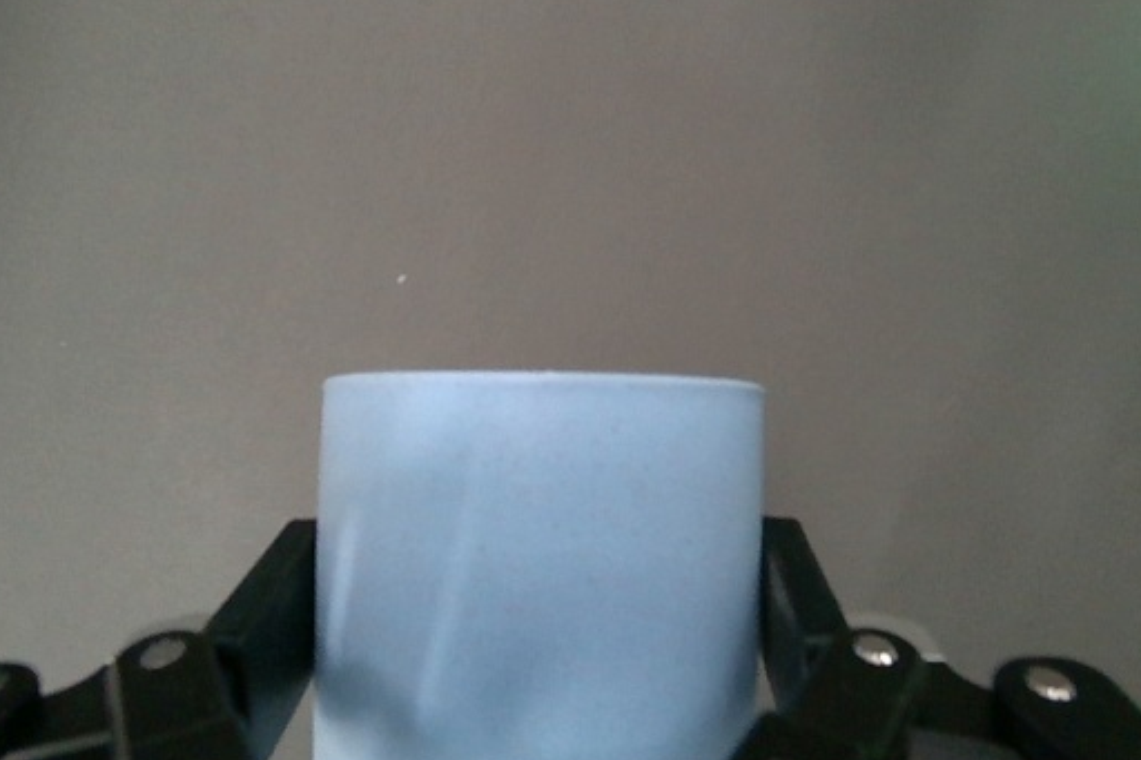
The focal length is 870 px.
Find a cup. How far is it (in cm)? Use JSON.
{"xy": [540, 560], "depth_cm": 11.2}
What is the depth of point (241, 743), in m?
0.088
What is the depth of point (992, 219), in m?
0.530
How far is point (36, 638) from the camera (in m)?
0.540
